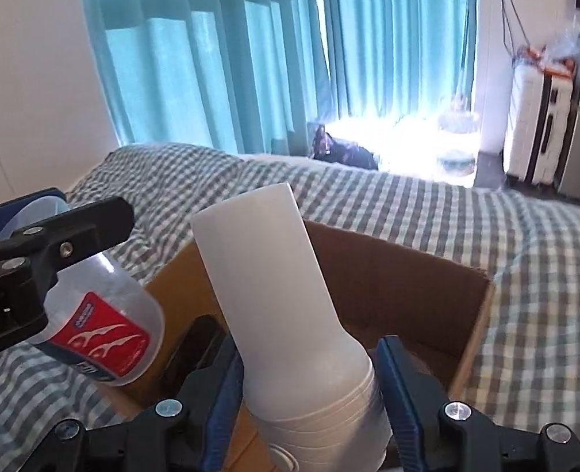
Order the point at (x=202, y=111) and the point at (x=215, y=419) by distance to the camera: which is closest?
The point at (x=215, y=419)
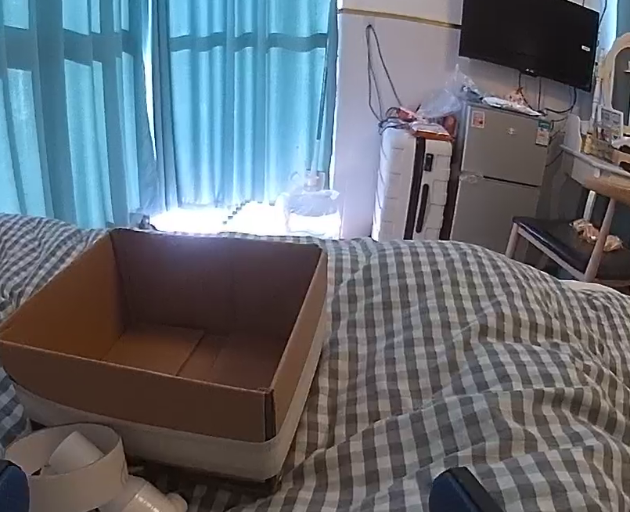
Order the point at (x=573, y=373) and the point at (x=460, y=69) by distance to the camera: which is closest?
The point at (x=573, y=373)
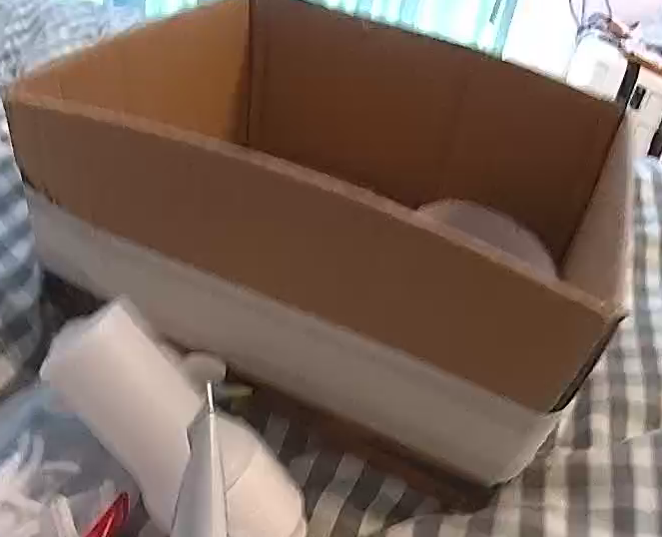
Order the point at (x=29, y=150) and the point at (x=515, y=374) by distance to the camera: which is closest?
The point at (x=515, y=374)
